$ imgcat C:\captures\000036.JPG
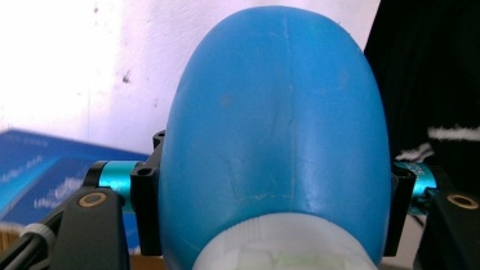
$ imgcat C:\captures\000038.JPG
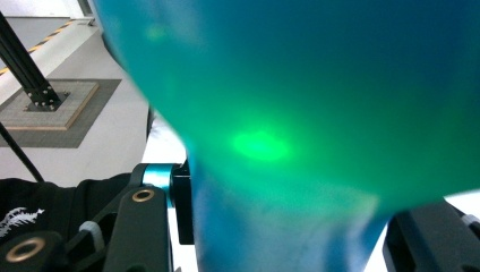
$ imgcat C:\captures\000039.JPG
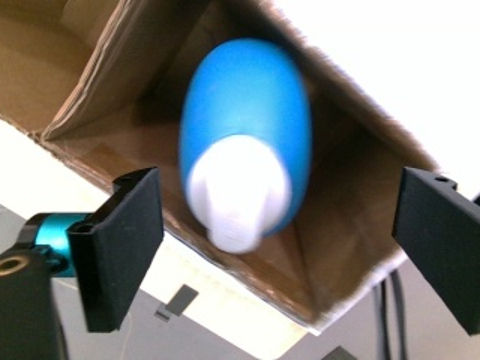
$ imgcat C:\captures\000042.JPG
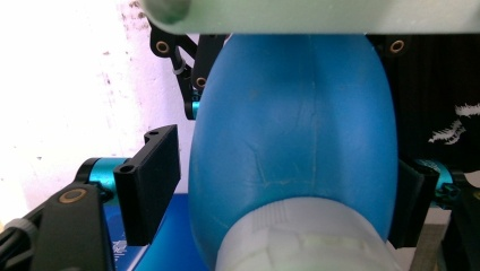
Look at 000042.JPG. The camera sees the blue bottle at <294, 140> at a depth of 59 millimetres.
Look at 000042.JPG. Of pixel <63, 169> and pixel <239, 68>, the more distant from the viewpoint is pixel <63, 169>.
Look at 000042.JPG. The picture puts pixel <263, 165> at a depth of 59 millimetres.
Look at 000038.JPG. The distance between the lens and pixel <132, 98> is 1555 millimetres.
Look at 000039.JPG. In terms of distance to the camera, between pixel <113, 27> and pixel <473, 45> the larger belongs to pixel <473, 45>.
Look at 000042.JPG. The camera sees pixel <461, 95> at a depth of 318 millimetres.
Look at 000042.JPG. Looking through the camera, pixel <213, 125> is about 64 millimetres away.
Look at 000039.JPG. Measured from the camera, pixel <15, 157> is 323 millimetres away.
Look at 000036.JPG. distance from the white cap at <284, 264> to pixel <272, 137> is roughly 29 millimetres
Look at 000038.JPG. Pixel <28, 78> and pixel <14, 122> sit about 257 millimetres from each other.
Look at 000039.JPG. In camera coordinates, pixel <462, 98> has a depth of 274 millimetres.
